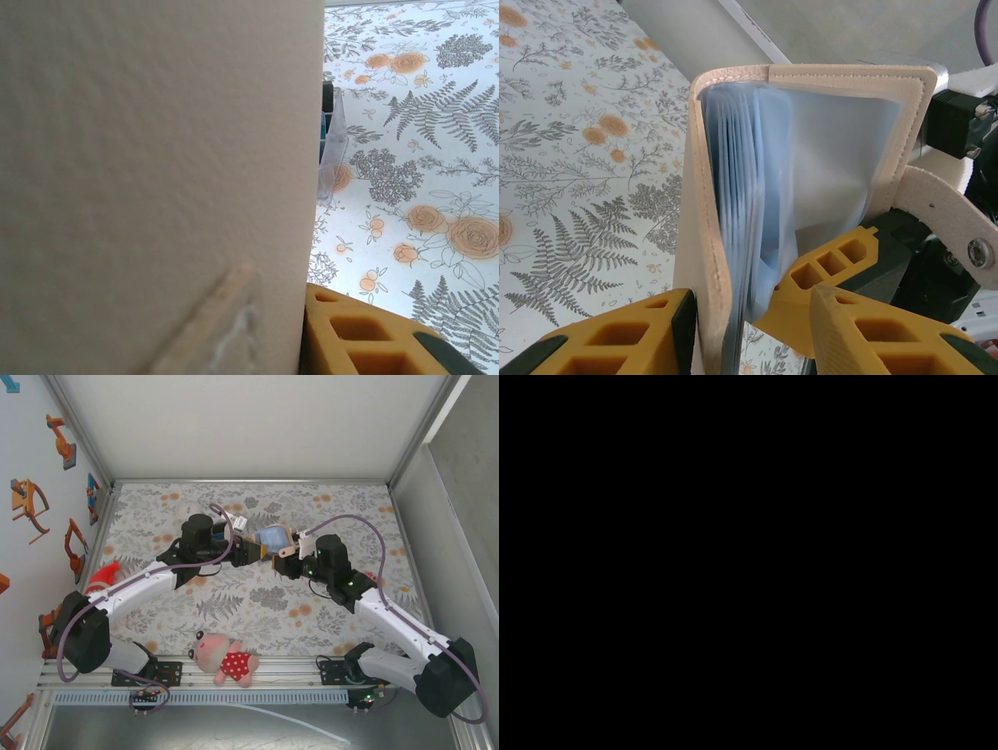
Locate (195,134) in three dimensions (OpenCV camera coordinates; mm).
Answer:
(-9, -8, 49)

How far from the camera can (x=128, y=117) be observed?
1.69 inches

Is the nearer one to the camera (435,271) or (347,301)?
(347,301)

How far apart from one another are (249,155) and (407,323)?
0.168 ft

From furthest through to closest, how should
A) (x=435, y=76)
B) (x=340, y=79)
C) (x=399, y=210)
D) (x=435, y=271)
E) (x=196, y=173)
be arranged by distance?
1. (x=340, y=79)
2. (x=435, y=76)
3. (x=399, y=210)
4. (x=435, y=271)
5. (x=196, y=173)

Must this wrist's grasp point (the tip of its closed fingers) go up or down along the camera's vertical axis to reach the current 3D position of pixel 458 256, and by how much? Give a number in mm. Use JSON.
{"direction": "down", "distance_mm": 25}

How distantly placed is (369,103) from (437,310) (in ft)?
0.839

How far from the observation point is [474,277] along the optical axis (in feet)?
0.809

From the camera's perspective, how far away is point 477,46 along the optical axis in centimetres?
36.9

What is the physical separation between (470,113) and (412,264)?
182 millimetres

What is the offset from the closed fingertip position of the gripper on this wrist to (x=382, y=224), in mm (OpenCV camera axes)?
(130, 3, 210)

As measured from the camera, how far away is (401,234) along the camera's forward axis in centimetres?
29.0

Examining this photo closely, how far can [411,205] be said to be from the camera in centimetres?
30.0

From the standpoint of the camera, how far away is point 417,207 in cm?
29.7

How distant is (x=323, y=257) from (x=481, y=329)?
0.441 ft

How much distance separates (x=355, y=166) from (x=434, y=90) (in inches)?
5.27

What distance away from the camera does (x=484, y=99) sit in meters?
0.327

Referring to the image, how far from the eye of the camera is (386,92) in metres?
0.393

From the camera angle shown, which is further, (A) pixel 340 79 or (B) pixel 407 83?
(A) pixel 340 79

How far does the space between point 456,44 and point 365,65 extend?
0.108 meters

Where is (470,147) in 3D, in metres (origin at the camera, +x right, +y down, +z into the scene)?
(0.222, -0.040, 0.306)

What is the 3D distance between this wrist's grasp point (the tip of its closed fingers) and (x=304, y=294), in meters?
0.021

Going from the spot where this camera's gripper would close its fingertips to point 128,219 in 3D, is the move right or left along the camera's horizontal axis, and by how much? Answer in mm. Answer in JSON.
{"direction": "left", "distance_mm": 18}

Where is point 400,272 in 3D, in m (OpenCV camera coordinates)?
(0.134, 0.076, 0.272)

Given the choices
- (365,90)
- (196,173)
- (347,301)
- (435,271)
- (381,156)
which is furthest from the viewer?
(365,90)

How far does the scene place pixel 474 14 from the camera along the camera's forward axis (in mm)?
400

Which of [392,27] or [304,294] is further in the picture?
[392,27]
